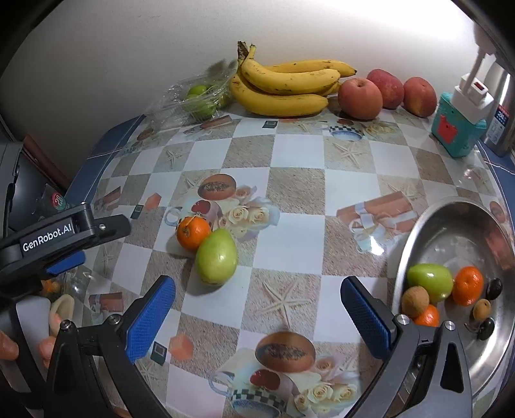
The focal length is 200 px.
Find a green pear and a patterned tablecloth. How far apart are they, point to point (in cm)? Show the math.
Green pear: at (216, 257), depth: about 16.6 cm
Patterned tablecloth: at (299, 190), depth: about 21.7 cm
Gap in the image plane: about 10.7 cm
Depth gap = 21.7 - 16.6 = 5.1 cm
Distance = sqrt(gap in the image plane^2 + depth gap^2) = sqrt(10.7^2 + 5.1^2) = 11.9 cm
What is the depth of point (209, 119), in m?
0.337
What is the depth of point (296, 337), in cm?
15.1
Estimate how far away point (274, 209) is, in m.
0.214
